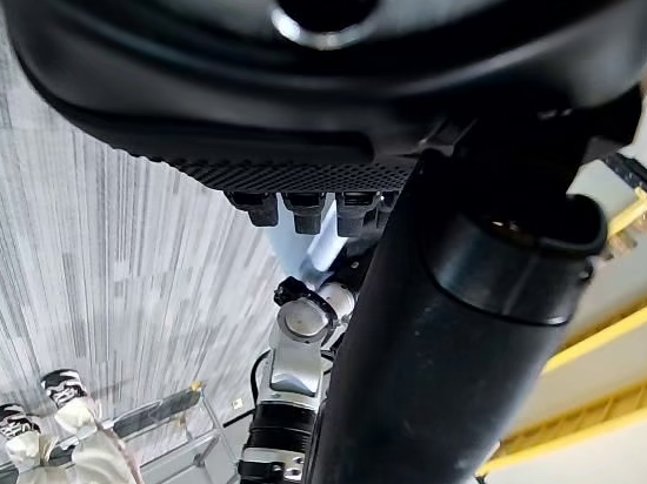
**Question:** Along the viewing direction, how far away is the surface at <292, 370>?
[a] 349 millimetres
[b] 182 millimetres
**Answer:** a

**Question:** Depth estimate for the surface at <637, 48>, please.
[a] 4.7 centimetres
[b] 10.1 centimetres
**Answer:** a

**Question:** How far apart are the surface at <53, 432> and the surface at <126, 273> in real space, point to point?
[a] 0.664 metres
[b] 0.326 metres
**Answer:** a

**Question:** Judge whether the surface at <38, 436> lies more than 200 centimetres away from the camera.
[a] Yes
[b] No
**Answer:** b

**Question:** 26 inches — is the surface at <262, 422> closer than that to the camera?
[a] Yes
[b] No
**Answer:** a

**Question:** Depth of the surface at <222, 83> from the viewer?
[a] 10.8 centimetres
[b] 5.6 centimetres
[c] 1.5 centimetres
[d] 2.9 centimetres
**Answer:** b

